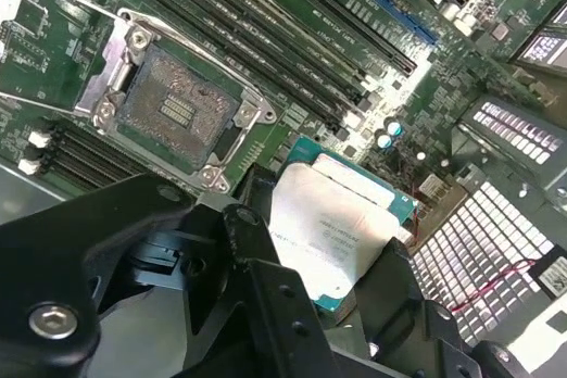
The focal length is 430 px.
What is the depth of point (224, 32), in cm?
23.8
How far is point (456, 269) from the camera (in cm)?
22.1
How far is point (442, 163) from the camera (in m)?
0.262
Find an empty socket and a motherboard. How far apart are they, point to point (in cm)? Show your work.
Empty socket: at (172, 106), depth ≈ 25.8 cm
Motherboard: at (46, 52), depth ≈ 24.5 cm
Difference across the image ≈ 7.5 cm
Depth difference = 25.8 - 24.5 = 1.3 cm
Total distance = sqrt(difference across the image^2 + depth difference^2) = sqrt(7.5^2 + 1.3^2) = 7.6 cm
